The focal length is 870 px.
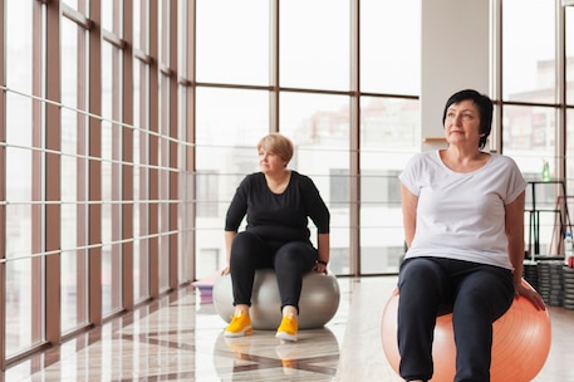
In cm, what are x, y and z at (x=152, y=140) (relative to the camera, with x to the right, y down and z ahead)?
(-102, -39, 658)

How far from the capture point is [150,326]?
492 cm

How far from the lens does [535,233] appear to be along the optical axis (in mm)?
6490

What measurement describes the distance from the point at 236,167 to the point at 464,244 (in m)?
5.11

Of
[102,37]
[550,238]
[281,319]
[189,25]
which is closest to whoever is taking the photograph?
[281,319]

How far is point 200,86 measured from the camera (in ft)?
25.5

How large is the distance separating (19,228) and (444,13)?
3044 mm

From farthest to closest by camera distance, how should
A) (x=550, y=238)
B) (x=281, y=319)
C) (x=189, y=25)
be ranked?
1. (x=550, y=238)
2. (x=189, y=25)
3. (x=281, y=319)

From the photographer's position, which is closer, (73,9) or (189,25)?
(73,9)

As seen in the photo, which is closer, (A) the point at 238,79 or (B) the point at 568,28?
(A) the point at 238,79

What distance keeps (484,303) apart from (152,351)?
188 centimetres

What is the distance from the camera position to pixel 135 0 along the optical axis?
20.8ft

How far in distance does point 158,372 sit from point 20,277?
104cm

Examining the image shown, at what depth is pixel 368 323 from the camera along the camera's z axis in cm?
483

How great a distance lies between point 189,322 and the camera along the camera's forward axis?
5.01m

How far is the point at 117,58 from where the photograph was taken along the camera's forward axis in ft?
19.1

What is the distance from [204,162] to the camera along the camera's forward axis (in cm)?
778

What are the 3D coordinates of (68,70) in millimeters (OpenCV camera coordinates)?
(-1228, -674, 4876)

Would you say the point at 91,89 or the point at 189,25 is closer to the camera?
the point at 91,89

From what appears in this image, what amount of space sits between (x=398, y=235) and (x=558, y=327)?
157 inches

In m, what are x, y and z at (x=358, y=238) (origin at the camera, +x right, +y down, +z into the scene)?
(0.69, 0.45, 8.33)

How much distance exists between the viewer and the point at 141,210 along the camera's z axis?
6457 mm

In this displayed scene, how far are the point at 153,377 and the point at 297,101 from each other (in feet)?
16.5
